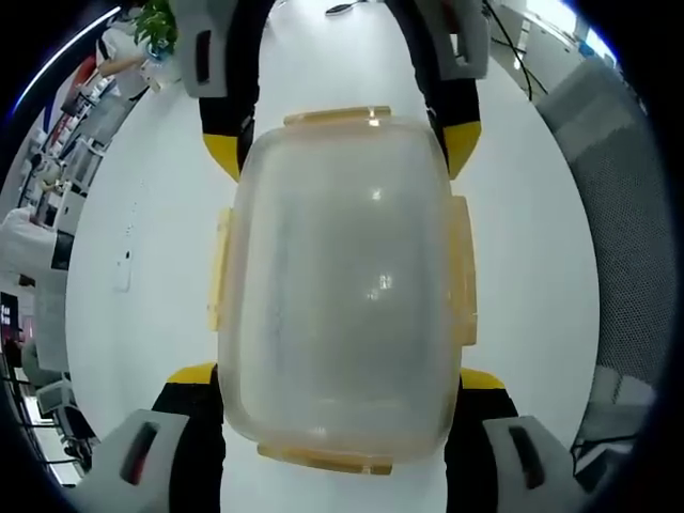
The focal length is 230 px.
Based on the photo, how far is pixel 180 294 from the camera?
7.66 inches

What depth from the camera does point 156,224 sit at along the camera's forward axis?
230 mm

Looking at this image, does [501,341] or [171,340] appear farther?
[171,340]

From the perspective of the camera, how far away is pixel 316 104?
0.216 meters

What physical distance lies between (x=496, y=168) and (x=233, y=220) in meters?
0.217

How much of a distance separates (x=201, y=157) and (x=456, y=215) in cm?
30.4

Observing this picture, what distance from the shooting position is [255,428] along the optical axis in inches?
3.25

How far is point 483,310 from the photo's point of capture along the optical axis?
13.9cm

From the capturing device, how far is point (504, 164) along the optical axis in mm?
158

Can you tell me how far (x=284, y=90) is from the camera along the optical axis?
23.8cm

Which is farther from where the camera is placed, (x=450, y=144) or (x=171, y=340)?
(x=171, y=340)

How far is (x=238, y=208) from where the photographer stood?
110 millimetres

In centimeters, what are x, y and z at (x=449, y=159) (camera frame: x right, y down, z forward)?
(5.6, -5.3, 9.8)

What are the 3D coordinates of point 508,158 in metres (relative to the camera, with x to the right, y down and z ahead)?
(0.165, -0.103, 0.159)

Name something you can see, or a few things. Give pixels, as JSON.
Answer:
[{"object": "white counter", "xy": [139, 266]}, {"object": "clear plastic food container", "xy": [340, 283]}]

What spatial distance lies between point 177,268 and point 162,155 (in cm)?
25.2

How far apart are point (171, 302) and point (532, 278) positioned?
34.8 centimetres

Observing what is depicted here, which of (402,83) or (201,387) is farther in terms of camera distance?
(402,83)
